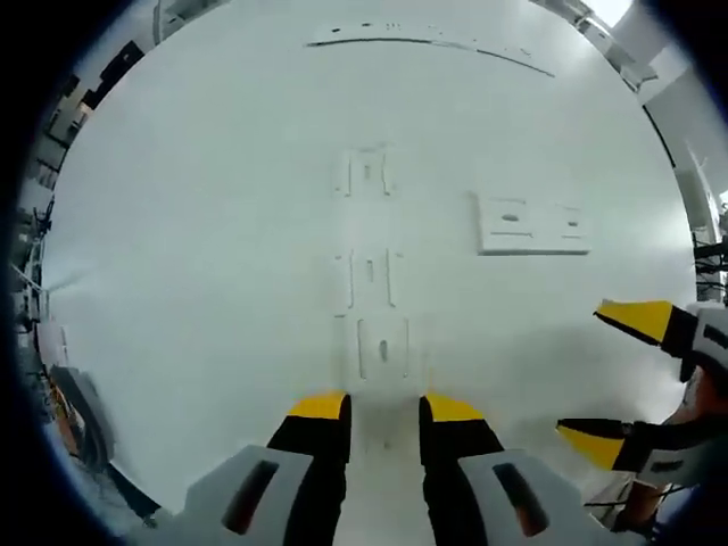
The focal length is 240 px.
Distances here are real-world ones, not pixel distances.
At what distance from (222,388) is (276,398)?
45 mm

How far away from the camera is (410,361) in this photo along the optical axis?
0.417 feet

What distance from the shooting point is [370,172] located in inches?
5.36

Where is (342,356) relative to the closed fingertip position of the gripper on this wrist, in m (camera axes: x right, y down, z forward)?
(-0.018, -0.009, 0.004)

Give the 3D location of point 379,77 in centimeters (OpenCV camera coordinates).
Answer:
(0.0, -16.7, 14.4)

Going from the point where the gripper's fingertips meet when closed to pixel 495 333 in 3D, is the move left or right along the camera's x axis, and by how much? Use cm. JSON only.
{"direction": "right", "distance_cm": 7.0}

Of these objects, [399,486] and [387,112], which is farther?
[387,112]

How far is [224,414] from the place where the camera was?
4.99 inches

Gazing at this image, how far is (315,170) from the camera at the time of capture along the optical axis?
0.137 meters

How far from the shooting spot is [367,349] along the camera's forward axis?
12.9 centimetres

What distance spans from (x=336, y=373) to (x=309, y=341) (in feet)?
0.077

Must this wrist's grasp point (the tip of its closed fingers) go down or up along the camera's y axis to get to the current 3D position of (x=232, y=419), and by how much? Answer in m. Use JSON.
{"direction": "down", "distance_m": 0.048}

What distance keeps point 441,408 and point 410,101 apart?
0.195m

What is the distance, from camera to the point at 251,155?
0.139 metres

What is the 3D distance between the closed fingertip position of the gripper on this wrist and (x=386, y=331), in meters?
0.024

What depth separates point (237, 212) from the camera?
13.6cm

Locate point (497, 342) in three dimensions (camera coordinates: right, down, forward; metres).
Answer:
(0.069, 0.036, 0.126)

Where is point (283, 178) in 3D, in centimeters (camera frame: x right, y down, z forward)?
(-6.3, -6.7, 13.7)

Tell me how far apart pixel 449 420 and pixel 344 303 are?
3.21 inches

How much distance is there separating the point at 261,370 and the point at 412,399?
93 mm

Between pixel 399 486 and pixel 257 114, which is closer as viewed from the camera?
pixel 399 486

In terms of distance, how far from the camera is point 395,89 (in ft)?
0.470

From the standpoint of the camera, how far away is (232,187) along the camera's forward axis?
13.7 cm

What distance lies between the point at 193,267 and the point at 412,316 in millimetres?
153
